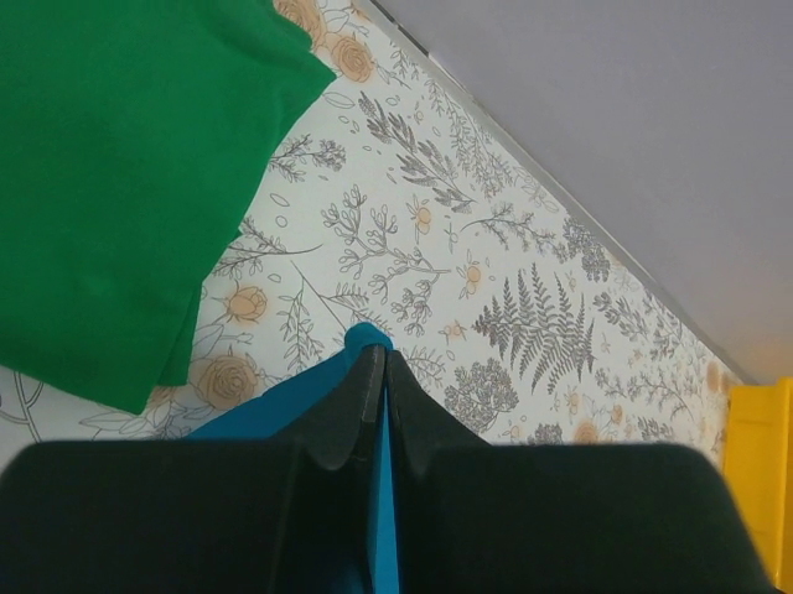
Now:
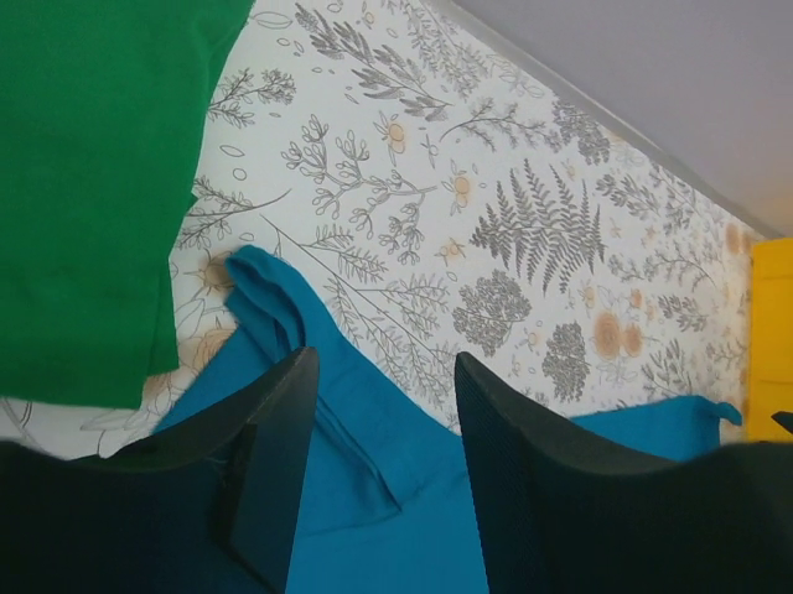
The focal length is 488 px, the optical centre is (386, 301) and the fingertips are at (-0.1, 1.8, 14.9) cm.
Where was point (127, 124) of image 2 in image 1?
[201, 157]
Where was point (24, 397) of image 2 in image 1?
[42, 379]
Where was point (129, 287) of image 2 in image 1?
[164, 298]
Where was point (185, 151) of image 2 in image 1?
[242, 190]
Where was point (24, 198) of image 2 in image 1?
[99, 200]
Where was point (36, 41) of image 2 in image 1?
[147, 78]
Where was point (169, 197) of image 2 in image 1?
[218, 226]
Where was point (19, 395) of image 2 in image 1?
[41, 375]
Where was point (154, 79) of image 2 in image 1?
[233, 127]
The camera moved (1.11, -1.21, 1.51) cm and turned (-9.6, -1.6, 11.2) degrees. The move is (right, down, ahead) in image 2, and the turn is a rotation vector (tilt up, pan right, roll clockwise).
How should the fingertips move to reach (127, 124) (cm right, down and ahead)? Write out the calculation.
Same point in image 1: (201, 157)
Lens distortion: small
Without the rotation = (201, 157) rotated by (9.6, 1.6, -11.2) degrees = (172, 106)
Parallax in x = 172 - 127 = 45 px
Pixels from centre = 172 - 386 = -214 px
Depth = (focal length * move right - pixels from centre * move ahead) / parallax = (488 * 1.11 - (-214) * 1.51) / 45 = (541.68 - (-323.14)) / 45 = 864.82 / 45 = 19.2 cm
Right of the camera ~ -10.4 cm
Down from the camera ~ -7.1 cm
Offset = (right, down, depth) - fingertips = (-10.4, -7.1, 19.2) - (-0.1, 1.8, 14.9) = (-10.3, -8.9, 4.3) cm
Between the fingers? no
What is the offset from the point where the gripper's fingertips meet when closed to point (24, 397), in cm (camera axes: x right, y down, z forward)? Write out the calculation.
Same point in image 1: (42, 379)
Lens distortion: small
Without the rotation = (42, 379) rotated by (9.6, 1.6, -11.2) degrees = (82, 358)
Parallax in x = 82 - 24 = 58 px
Pixels from centre = 82 - 386 = -304 px
Depth = (focal length * move right - pixels from centre * move ahead) / parallax = (488 * 1.11 - (-304) * 1.51) / 58 = (541.68 - (-459.04)) / 58 = 1000.72 / 58 = 17.3 cm
Right of the camera ~ -13.1 cm
Down from the camera ~ 3.5 cm
Offset = (right, down, depth) - fingertips = (-13.1, 3.5, 17.3) - (-0.1, 1.8, 14.9) = (-13.0, 1.7, 2.4) cm
Between the fingers? no
